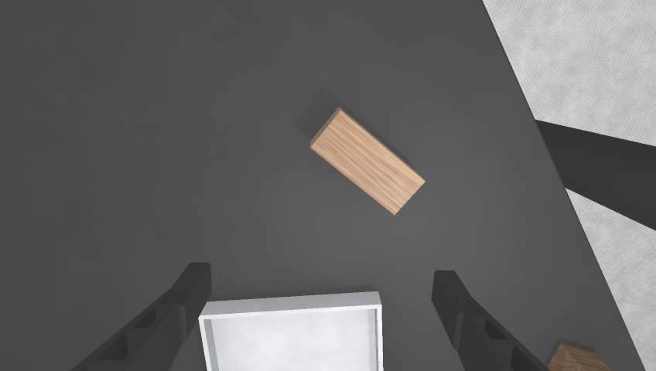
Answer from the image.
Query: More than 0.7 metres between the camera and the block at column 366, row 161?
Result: No
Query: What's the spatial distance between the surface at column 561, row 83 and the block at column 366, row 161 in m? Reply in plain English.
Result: The distance of the surface at column 561, row 83 from the block at column 366, row 161 is about 1.197 metres.
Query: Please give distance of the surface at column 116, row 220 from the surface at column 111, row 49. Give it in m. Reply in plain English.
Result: The segment joining the surface at column 116, row 220 and the surface at column 111, row 49 has a length of 0.139 metres.
